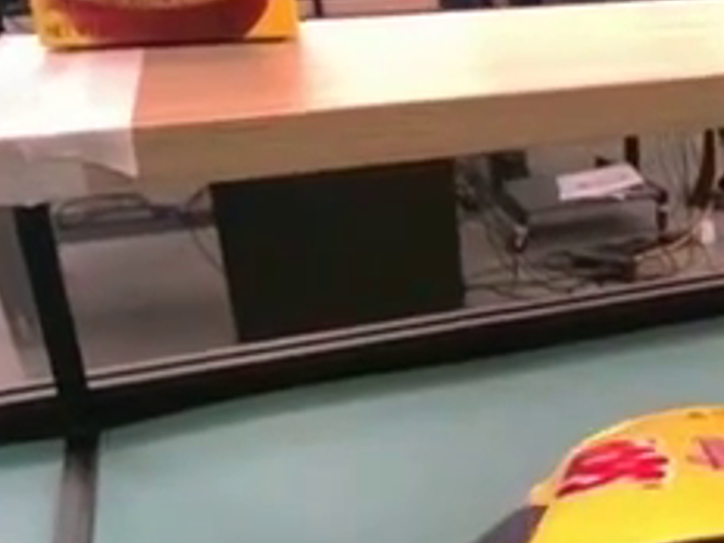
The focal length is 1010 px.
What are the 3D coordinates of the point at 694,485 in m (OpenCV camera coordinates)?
(0.028, 0.018, 0.082)

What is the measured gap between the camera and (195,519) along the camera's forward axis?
354 mm

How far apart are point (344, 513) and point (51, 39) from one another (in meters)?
0.168

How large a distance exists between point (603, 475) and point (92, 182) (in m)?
0.140

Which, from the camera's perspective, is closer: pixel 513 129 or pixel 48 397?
pixel 513 129

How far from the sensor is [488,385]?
16.72 inches

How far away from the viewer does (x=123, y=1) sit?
32.6cm

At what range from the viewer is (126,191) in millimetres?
209

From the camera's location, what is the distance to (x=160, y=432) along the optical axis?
42.4 centimetres

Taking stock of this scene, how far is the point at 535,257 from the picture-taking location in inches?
137.49

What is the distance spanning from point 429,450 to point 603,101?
0.192 metres

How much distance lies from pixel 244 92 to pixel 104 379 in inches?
9.15

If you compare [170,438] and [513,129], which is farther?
[170,438]

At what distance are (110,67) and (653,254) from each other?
3.291 metres

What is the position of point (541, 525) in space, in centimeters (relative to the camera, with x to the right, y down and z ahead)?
(1.5, 2.2, 8.5)

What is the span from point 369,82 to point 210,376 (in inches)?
9.18

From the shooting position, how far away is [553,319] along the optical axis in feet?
1.500

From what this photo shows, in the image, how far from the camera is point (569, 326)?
45.9 centimetres

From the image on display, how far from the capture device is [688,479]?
0.278ft

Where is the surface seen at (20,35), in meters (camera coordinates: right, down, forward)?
(-0.106, -0.075, 0.375)
